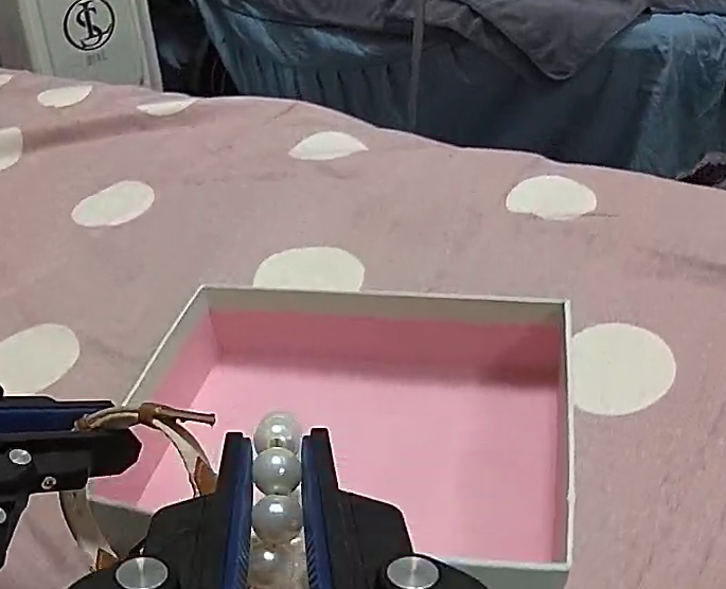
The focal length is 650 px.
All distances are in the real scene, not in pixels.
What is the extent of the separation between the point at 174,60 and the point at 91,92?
52.46 inches

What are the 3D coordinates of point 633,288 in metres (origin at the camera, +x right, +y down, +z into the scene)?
(0.167, -0.003, 0.378)

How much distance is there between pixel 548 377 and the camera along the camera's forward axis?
1.090ft

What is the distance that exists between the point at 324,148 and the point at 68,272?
24.3cm

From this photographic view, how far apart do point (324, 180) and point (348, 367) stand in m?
0.207

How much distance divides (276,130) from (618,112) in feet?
1.751

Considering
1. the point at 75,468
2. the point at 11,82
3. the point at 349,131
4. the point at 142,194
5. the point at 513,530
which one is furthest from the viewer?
the point at 11,82

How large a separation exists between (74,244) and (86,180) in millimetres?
104

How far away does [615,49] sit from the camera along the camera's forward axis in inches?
31.39

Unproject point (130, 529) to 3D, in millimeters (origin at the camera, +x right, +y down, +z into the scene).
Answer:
(-89, 93, 233)

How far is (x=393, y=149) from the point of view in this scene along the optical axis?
21.56 inches

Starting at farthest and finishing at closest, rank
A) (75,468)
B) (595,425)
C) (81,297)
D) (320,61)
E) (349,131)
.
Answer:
(320,61) > (349,131) > (81,297) > (595,425) > (75,468)

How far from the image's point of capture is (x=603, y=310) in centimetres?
36.8

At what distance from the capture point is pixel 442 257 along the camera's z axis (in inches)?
16.95

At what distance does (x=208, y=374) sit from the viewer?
0.360 meters

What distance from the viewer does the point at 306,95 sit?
52.80 inches

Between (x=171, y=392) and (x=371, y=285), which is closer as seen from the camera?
(x=171, y=392)

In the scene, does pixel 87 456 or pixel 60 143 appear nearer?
pixel 87 456

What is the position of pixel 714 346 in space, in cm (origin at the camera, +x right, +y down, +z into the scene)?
(19.9, 3.0, 32.8)

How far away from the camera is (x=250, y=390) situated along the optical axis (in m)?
0.349

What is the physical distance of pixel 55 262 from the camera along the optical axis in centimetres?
44.8

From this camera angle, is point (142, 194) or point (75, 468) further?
point (142, 194)

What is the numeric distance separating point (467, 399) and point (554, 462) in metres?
0.059
